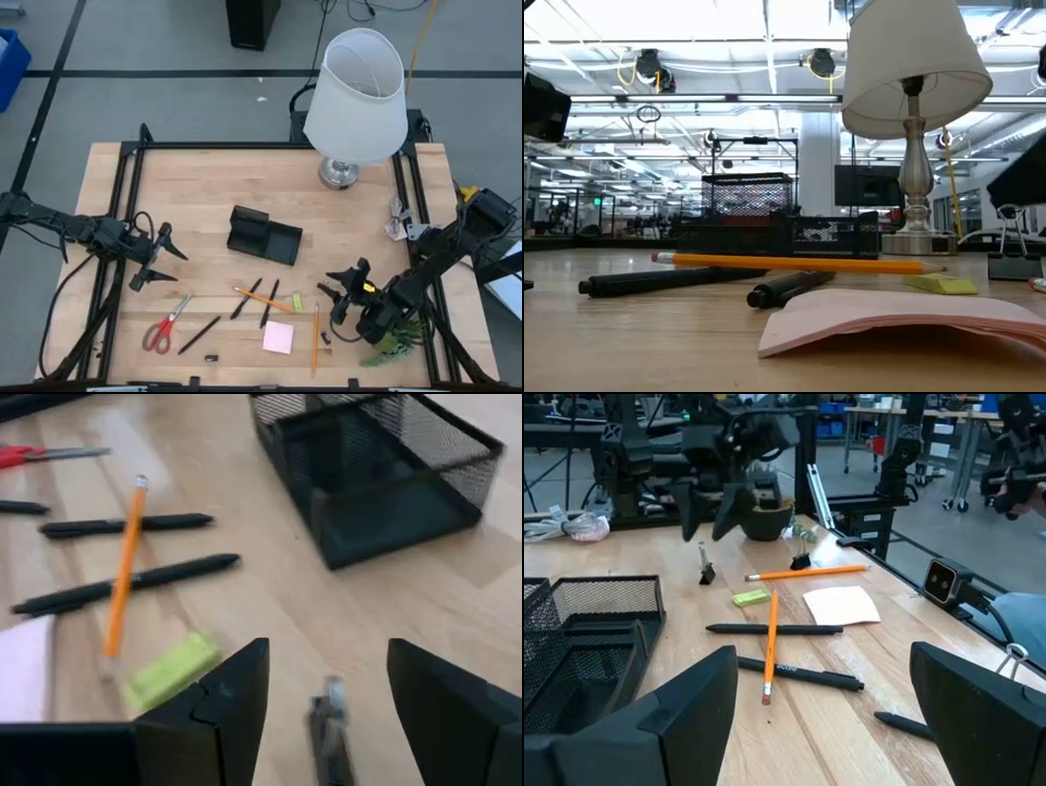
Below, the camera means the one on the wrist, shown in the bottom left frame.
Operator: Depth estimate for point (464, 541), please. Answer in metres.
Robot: about 0.204 m
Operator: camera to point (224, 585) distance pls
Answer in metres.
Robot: about 0.223 m
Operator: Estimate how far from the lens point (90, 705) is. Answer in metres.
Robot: about 0.186 m
